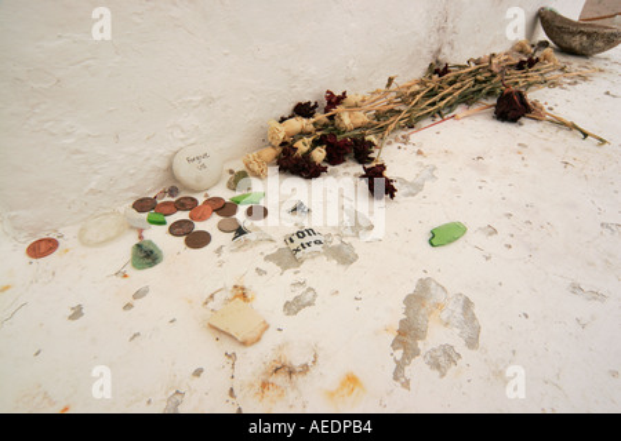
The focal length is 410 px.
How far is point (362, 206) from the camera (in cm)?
30.4
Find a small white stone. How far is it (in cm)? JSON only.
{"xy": [198, 167], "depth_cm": 30.3}
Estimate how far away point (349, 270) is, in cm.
25.5
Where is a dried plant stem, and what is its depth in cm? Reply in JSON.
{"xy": [565, 124], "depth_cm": 39.9}
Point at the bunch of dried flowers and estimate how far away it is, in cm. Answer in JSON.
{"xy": [405, 112], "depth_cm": 38.7}
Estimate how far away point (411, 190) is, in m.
0.319
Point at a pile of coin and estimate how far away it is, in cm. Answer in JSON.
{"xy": [178, 225], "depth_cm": 28.2}
